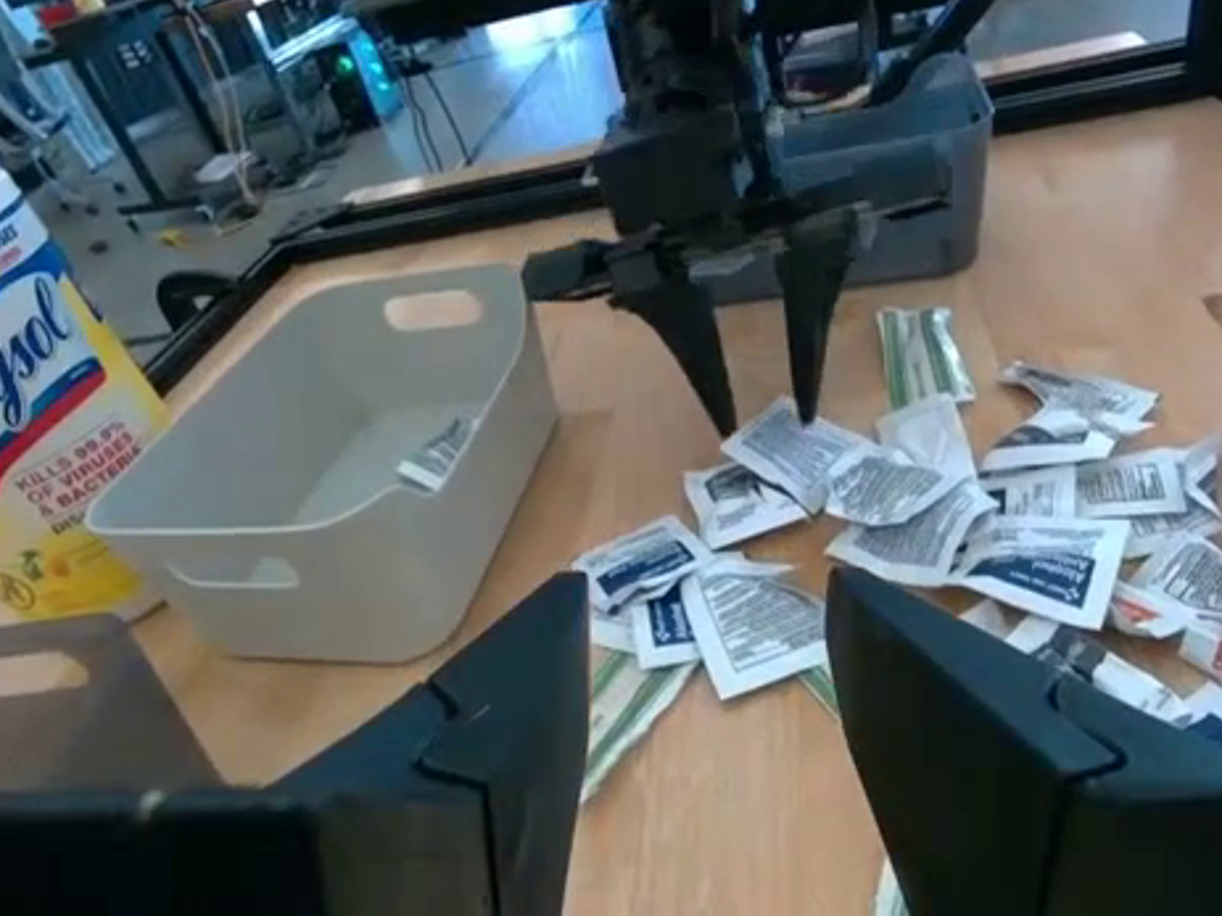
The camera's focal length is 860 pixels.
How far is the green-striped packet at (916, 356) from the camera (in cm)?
40.0
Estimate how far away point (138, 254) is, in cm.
368.6
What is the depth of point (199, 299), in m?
0.70
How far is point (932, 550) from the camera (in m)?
0.30
